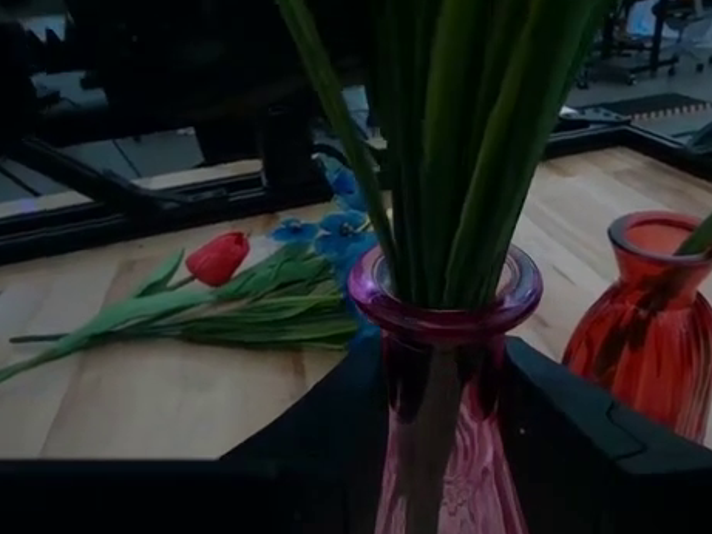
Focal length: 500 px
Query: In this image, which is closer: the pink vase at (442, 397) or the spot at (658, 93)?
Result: the pink vase at (442, 397)
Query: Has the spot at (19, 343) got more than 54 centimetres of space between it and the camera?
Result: no
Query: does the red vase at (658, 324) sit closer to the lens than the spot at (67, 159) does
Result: yes
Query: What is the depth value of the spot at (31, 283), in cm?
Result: around 42.3 centimetres
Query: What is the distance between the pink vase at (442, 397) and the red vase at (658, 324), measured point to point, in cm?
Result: around 11.3 centimetres
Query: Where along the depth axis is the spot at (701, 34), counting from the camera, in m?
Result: around 4.255 metres
